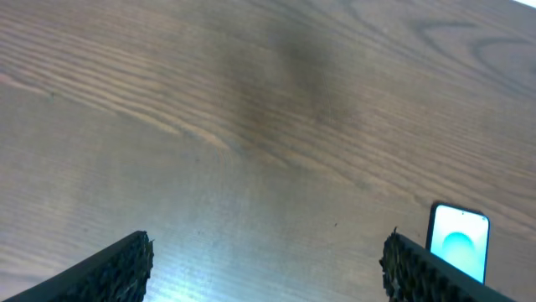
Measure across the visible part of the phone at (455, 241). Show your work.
Real size ≈ 7.7 cm
Opposite edges: (427, 238), (487, 246)
Size in pixels = √((487 − 427)² + (246 − 238)²) = 61 px
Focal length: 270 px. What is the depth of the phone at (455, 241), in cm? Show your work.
Distance from the camera = focal length × real size / size in pixels = 270 × 7.7 / 61 = 34.1 cm
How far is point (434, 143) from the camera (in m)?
0.36
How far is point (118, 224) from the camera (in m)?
0.30
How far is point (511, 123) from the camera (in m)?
0.38
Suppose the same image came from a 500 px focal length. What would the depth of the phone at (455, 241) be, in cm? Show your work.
Distance from the camera = focal length × real size / size in pixels = 500 × 7.7 / 61 = 63.1 cm
